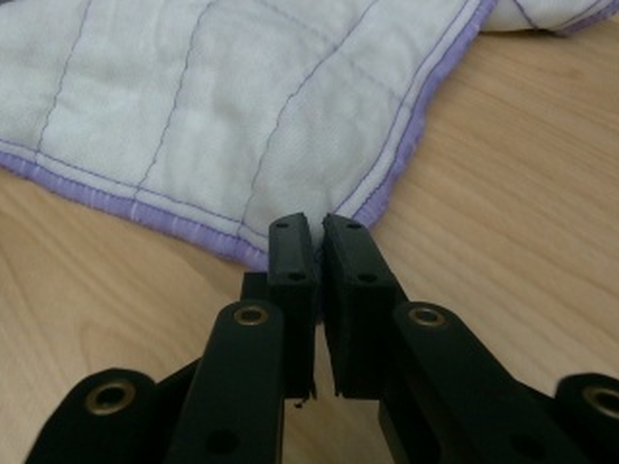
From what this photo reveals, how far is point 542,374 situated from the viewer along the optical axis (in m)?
0.128

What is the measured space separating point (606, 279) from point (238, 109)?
0.450ft

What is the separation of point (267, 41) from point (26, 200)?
111 millimetres

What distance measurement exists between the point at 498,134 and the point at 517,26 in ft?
0.232

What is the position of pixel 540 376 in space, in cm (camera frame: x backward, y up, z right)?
(-12.8, -4.2, 6.7)

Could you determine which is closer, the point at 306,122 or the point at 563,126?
the point at 306,122

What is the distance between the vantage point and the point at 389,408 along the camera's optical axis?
0.076 metres

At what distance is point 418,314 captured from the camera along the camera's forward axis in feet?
0.244

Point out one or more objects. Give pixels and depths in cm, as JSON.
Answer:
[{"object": "cloth", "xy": [182, 107], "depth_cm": 15.7}]

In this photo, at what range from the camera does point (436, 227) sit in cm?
15.0

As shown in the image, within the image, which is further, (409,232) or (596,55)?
(596,55)

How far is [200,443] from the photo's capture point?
47 mm

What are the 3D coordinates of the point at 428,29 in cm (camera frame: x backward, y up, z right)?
(-18.8, 8.8, 5.1)

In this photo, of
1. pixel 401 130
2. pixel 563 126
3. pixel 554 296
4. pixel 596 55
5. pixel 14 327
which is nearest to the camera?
pixel 14 327

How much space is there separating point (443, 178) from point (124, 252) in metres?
0.119

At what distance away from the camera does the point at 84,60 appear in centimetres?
16.3

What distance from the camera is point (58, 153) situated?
0.147 m

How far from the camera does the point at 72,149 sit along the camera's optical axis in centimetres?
14.7
